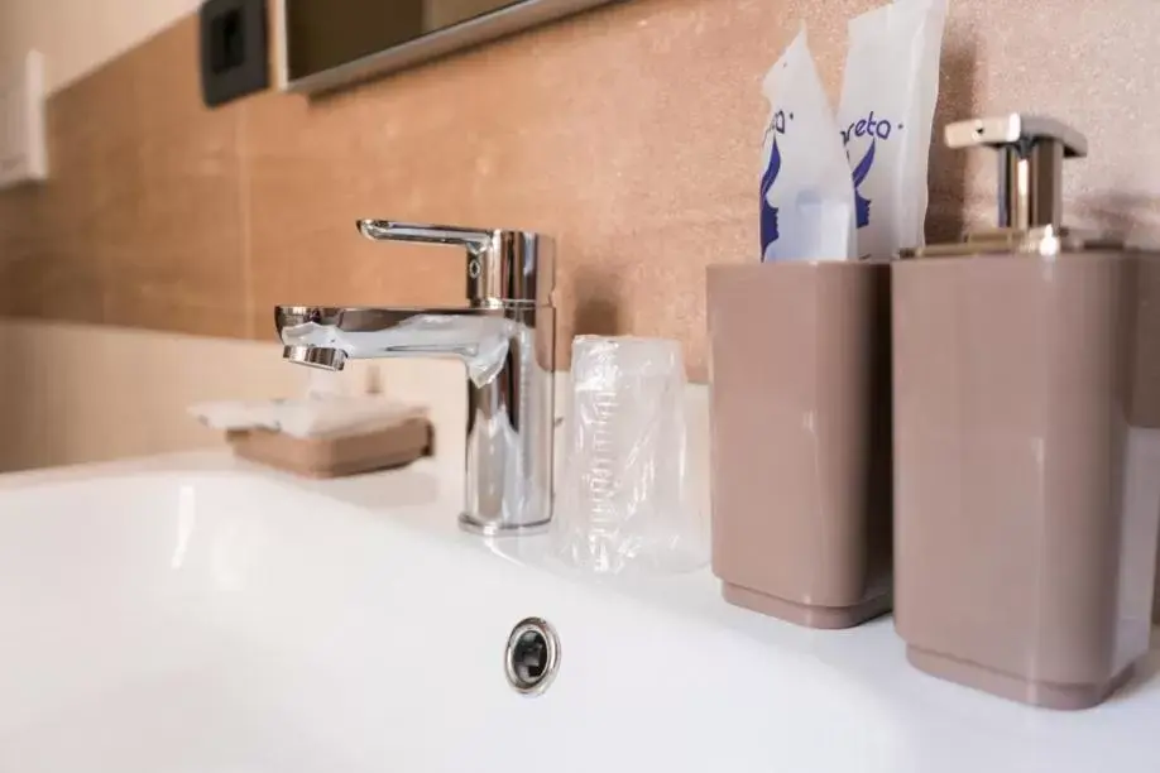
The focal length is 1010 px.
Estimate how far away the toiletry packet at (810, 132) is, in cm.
43.8
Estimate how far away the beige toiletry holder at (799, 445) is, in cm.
41.9
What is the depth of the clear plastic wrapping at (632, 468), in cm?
54.4
